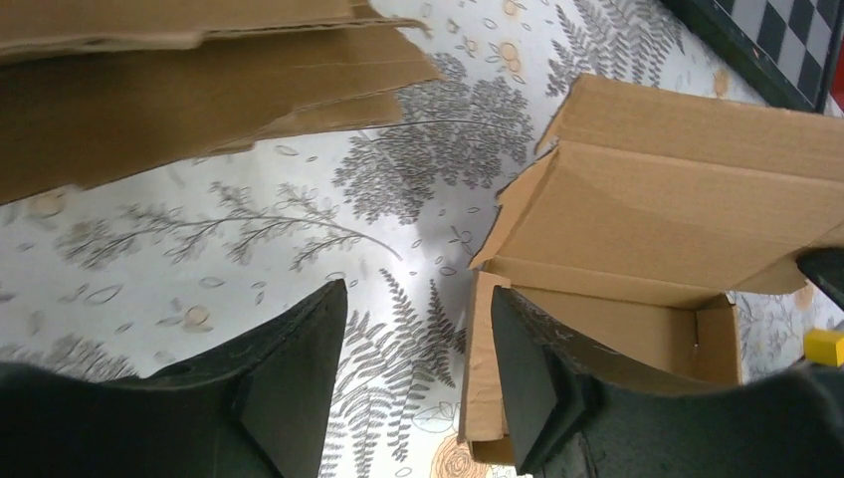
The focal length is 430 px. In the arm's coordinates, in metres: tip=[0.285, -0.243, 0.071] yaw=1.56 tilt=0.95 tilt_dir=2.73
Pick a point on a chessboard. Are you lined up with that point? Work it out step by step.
Chessboard: pixel (774, 37)
Where the gripper would land if lowered straight down: (358, 280)
Offset right in the image ≈ 0.325 m
Offset up in the image ≈ 0.174 m
Image right, in the arm's axes = (cos(yaw), sin(yaw)) = (cos(1.56), sin(1.56)) = (0.011, 1.000)
Image up, in the arm's axes = (-sin(yaw), cos(yaw)) = (-1.000, 0.011)
Move = offset right × image right + offset up × image up = 0.325 × (0.011, 1.000) + 0.174 × (-1.000, 0.011) = (-0.170, 0.327) m
New position = tip + move = (0.285, -0.243) + (-0.170, 0.327) = (0.115, 0.084) m
Length of the move = √((-0.170)² + 0.327²) = 0.369 m
Lined up (within 0.02 m)? 0.369 ≥ 0.02, so no
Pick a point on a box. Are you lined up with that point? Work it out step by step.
Box: pixel (666, 213)
Where the gripper would land if lowered straight down: (358, 280)
Offset right in the image ≈ 0.093 m
Offset up in the image ≈ 0.030 m
Image right, in the arm's axes = (cos(yaw), sin(yaw)) = (cos(1.56), sin(1.56)) = (0.011, 1.000)
Image up, in the arm's axes = (-sin(yaw), cos(yaw)) = (-1.000, 0.011)
Move = offset right × image right + offset up × image up = 0.093 × (0.011, 1.000) + 0.030 × (-1.000, 0.011) = (-0.029, 0.093) m
New position = tip + move = (0.285, -0.243) + (-0.029, 0.093) = (0.256, -0.150) m
Length of the move = √((-0.029)² + 0.093²) = 0.097 m
Lined up (within 0.02 m)? 0.097 ≥ 0.02, so no
